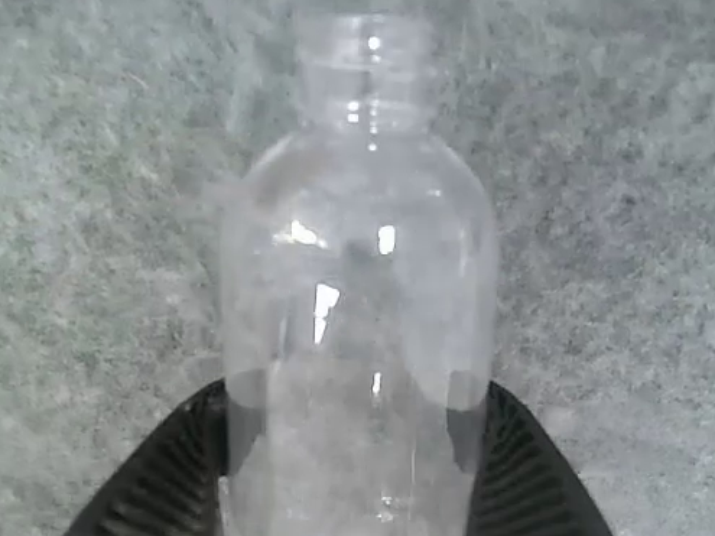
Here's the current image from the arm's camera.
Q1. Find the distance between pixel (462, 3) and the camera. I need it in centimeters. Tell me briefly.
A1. 14.6 cm from the camera.

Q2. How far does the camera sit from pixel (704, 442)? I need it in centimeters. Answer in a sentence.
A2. The camera is 17.7 cm from pixel (704, 442).

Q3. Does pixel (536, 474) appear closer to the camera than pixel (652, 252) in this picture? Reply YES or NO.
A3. YES.

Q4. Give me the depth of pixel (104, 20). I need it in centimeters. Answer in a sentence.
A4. I'd estimate 14.2 cm.

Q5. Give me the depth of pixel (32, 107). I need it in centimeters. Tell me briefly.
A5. Maybe 14.5 cm.

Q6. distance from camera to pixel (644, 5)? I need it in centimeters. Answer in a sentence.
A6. The camera is 14.8 cm from pixel (644, 5).

